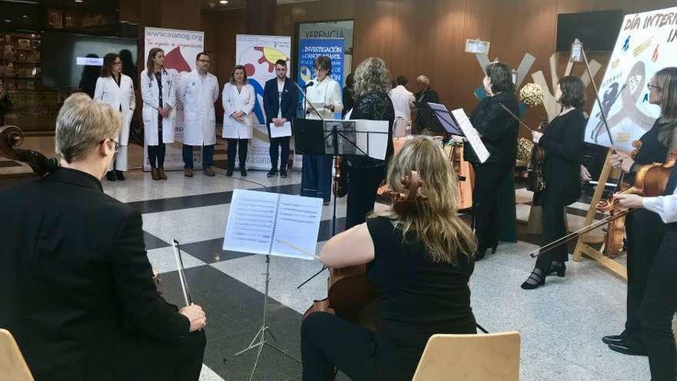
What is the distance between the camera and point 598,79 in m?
9.38

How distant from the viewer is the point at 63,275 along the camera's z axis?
5.17 ft

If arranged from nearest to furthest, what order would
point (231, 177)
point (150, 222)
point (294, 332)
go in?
point (294, 332), point (150, 222), point (231, 177)

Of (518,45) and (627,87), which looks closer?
(627,87)

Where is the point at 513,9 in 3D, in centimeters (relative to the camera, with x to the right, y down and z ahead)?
(311, -321, 1058)

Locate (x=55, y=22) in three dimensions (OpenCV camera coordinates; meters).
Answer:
(-5.74, -3.40, 12.08)

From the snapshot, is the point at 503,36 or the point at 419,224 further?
the point at 503,36

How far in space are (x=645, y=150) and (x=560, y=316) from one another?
3.57 ft

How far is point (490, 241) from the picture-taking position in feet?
15.8

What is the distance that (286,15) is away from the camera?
15.1 meters

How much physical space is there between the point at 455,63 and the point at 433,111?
7286 mm

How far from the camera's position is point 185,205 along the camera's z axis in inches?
239

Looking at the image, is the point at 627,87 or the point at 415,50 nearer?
the point at 627,87

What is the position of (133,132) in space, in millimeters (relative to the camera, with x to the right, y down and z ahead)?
(-3643, -1025, 10578)

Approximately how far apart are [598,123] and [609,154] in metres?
0.57

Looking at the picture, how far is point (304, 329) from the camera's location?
6.92 ft

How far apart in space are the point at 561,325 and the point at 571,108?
141 cm

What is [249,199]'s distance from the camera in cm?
263

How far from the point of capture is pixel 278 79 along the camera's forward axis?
755cm

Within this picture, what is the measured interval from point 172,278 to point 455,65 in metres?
8.86

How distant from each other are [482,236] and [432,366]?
3225 mm

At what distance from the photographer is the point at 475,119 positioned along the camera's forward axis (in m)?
4.41

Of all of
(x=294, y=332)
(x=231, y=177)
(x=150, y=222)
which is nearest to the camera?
(x=294, y=332)
